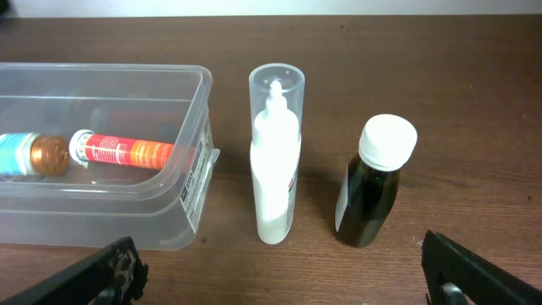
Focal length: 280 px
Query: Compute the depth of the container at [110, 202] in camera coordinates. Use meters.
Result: 0.162 m
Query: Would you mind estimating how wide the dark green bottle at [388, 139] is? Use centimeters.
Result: 3.4 cm
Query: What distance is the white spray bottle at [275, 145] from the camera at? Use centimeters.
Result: 15.3 cm
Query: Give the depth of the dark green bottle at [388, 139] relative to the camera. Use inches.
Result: 6.1 in
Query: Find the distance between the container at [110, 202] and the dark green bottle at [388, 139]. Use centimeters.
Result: 16.5 cm
